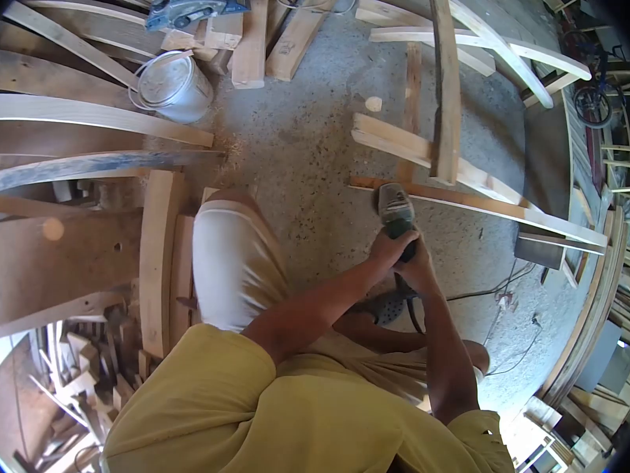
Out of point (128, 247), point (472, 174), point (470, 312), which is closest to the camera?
point (472, 174)

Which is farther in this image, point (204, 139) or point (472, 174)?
point (204, 139)

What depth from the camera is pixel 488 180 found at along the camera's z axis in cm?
39.4

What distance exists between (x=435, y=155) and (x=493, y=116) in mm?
758

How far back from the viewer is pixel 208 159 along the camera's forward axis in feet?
2.129

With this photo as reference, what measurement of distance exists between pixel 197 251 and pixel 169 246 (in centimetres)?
32.2

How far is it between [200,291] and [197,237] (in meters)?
0.089

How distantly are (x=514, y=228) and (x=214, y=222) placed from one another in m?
1.061

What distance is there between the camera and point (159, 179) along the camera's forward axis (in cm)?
54.7

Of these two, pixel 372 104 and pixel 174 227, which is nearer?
pixel 174 227

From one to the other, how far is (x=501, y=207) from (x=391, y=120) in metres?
0.437

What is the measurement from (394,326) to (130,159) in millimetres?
883

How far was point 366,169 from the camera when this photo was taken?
0.715 metres

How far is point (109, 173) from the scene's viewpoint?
367 mm

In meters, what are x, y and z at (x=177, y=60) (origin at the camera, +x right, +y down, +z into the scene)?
(-0.353, -0.465, 0.445)

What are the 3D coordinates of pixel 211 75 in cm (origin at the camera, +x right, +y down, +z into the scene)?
(-33.1, -53.1, 62.3)

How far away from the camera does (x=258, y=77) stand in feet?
1.795

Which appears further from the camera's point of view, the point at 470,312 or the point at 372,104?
the point at 470,312

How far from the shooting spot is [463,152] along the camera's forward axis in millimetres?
706

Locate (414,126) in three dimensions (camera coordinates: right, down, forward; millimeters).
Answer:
(285, -310, 607)

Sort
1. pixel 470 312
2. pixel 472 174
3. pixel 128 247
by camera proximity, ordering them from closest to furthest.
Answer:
1. pixel 472 174
2. pixel 128 247
3. pixel 470 312

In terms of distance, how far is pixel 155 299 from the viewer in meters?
0.587

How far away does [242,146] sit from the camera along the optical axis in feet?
2.249
